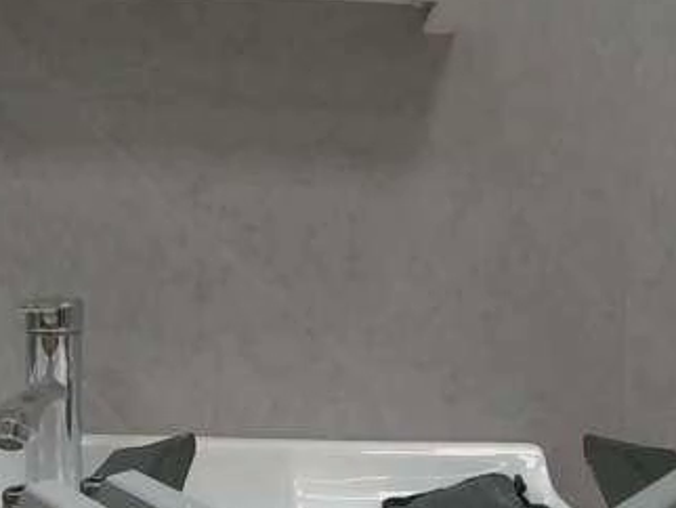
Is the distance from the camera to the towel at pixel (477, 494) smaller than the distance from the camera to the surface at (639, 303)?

yes

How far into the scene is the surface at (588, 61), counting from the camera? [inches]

28.6

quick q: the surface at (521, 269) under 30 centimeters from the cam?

no

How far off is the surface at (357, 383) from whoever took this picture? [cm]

71.3

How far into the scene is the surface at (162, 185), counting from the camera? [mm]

703

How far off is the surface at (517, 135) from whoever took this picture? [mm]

721

